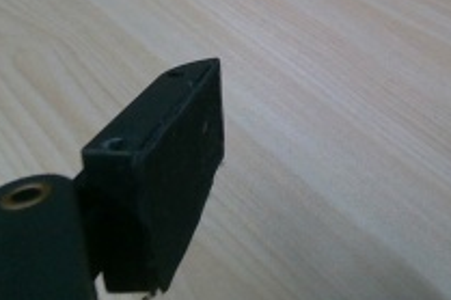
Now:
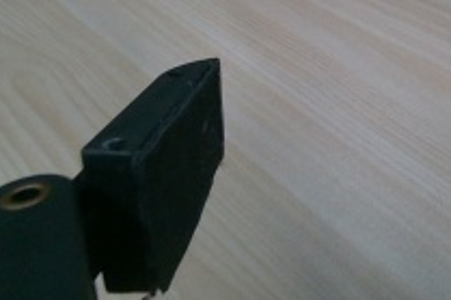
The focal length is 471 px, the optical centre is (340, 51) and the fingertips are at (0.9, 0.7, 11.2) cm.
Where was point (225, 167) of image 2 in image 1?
[234, 156]
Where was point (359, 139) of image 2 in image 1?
[377, 127]
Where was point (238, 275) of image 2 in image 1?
[250, 268]
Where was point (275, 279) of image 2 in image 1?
[289, 273]
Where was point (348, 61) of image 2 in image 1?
[365, 44]
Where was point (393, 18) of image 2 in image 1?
[412, 0]
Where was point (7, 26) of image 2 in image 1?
[6, 1]
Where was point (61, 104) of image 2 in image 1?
[63, 83]
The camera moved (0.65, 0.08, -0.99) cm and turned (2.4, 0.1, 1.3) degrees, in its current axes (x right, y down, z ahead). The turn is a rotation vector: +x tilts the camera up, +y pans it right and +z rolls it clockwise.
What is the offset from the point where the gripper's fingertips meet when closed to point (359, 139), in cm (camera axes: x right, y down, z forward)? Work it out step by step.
In image 1: (377, 127)
Lens distortion: small
Corrected for the turn = (377, 127) rotated by (-2.4, -0.1, -1.3) degrees = (378, 147)
Disparity in x = 378 - 359 = 19 px
Pixels from centre = 378 - 340 = 38 px
Depth = (focal length × move right - pixels from centre × move ahead) / disparity = (471 × 0.65 - 38 × (-0.99)) / 19 = (306.15 - (-37.62)) / 19 = 343.77 / 19 = 18.1 cm
Right of the camera = (x - centre x) × depth / focal length = (359 - 340) × 18.1 / 471 = 0.7 cm
Down from the camera = (y - centre y) × depth / focal length = (139 - 51) × 18.1 / 471 = 3.4 cm
From the fingertips = (right, down, depth) - fingertips = (0.7, 3.4, 18.1) - (0.9, 0.7, 11.2) = (-0.2, 2.7, 6.9) cm
Between the fingers? no
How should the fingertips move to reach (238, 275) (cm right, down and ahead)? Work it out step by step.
In image 1: (250, 268)
Lens distortion: small
Corrected for the turn = (250, 268) rotated by (-2.4, -0.1, -1.3) degrees = (253, 295)
Disparity in y = 295 - 275 = 20 px
Pixels from centre = 295 - 51 = 244 px
Depth = (focal length × move down - pixels from centre × move ahead) / disparity = (471 × 0.08 - 244 × (-0.99)) / 20 = (37.68 - (-241.56)) / 20 = 279.24 / 20 = 14.0 cm
Right of the camera = (x - centre x) × depth / focal length = (238 - 340) × 14.0 / 471 = -3.0 cm
Down from the camera = (y - centre y) × depth / focal length = (275 - 51) × 14.0 / 471 = 6.7 cm
From the fingertips = (right, down, depth) - fingertips = (-3.0, 6.7, 14.0) - (0.9, 0.7, 11.2) = (-3.9, 6.0, 2.8) cm
Between the fingers? no
